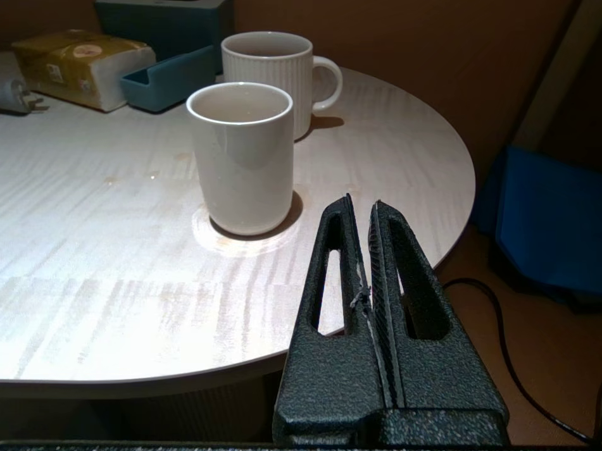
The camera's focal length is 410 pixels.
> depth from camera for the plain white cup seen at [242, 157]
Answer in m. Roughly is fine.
0.27 meters.
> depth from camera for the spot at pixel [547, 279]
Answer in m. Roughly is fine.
0.63 meters.
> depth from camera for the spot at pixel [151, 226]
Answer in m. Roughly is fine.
0.35 meters.
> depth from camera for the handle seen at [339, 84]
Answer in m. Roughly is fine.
0.45 meters.
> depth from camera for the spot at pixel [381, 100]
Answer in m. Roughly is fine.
0.55 meters.
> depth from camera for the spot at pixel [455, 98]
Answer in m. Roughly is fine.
0.75 meters.
